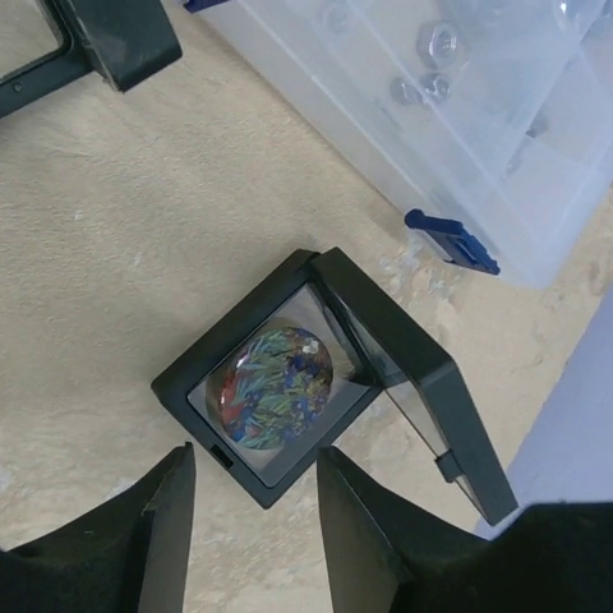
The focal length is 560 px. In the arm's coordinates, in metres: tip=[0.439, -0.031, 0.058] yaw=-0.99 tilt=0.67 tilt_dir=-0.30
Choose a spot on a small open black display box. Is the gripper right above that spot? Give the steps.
Small open black display box: at (289, 383)
Spot straight below the gripper: (195, 396)
Error right in the image ≈ 0.031 m
Error up in the image ≈ -0.001 m
Image right, in the arm's axes = (cos(yaw), sin(yaw)) = (cos(-0.99), sin(-0.99)) = (0.549, -0.836)
Image up, in the arm's axes = (-sin(yaw), cos(yaw)) = (0.836, 0.549)
Move = error right * image right + error up * image up = 0.031 * (0.549, -0.836) + (-0.001) * (0.836, 0.549) = (0.016, -0.026) m
New position = tip + move = (0.439, -0.031) + (0.016, -0.026) = (0.455, -0.057) m
Distance to move = sqrt(0.016^2 + (-0.026)^2) = 0.031 m
Lined up (within 0.02 m)? 0.031 >= 0.02, so no
